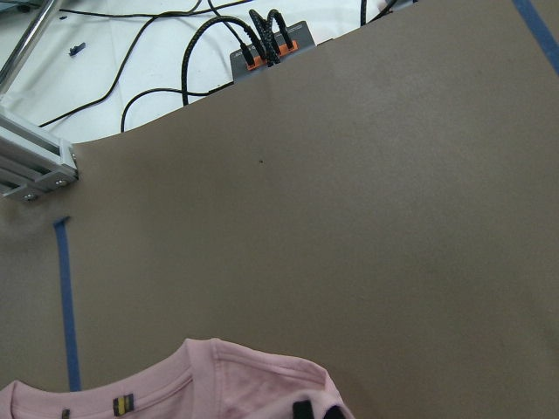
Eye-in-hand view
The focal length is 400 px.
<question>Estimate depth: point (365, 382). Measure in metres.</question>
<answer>roughly 0.250 metres</answer>
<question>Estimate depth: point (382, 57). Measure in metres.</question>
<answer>roughly 0.311 metres</answer>
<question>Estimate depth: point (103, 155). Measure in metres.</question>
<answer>roughly 0.356 metres</answer>
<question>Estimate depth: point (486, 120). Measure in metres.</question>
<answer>roughly 0.275 metres</answer>
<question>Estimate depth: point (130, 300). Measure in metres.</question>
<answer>roughly 0.312 metres</answer>
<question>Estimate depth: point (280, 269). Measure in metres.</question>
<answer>roughly 0.286 metres</answer>
